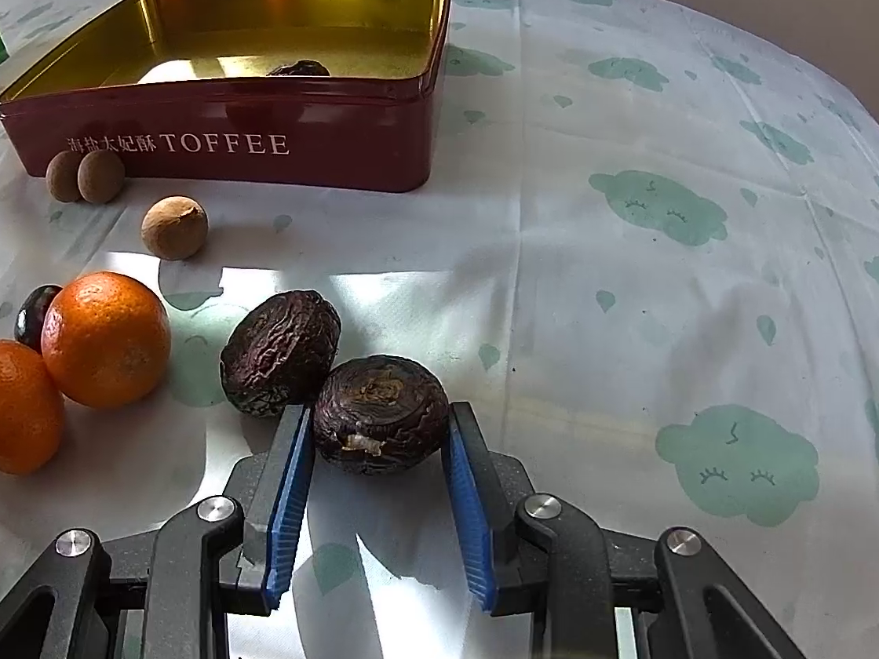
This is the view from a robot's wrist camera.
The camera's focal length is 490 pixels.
Input: depth from camera for the wrinkled passion fruit at (381,410)
Roughly is fine. Tell me briefly.
Output: Measured from the camera, the wrinkled passion fruit at (381,410) is 11 centimetres away.
Input: I'm wondering whether the wrinkled passion fruit at (381,410) is less wide than 1.8 centimetres.
Output: no
